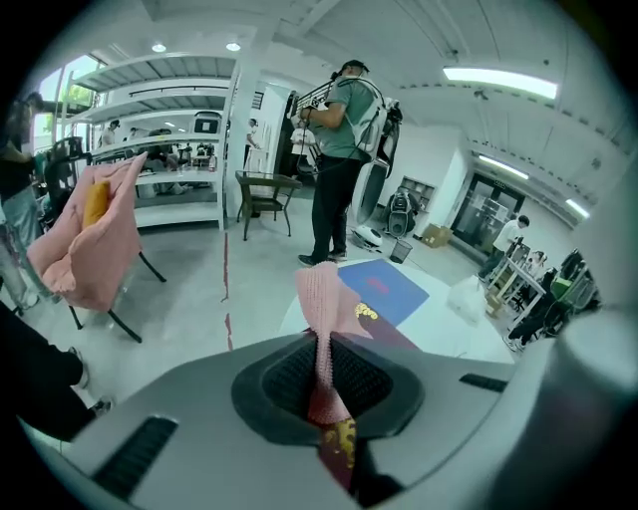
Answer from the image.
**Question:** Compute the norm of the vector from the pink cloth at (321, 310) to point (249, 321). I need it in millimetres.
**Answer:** Roughly 862 millimetres.

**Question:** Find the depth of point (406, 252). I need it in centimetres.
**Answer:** Roughly 173.3 centimetres.

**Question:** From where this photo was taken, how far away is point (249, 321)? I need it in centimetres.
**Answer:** Roughly 78.8 centimetres.

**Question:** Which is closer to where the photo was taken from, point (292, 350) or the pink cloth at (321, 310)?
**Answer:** Point (292, 350).

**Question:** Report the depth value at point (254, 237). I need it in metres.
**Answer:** Roughly 1.549 metres.

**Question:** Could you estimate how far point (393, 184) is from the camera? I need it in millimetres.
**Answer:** Roughly 3212 millimetres.

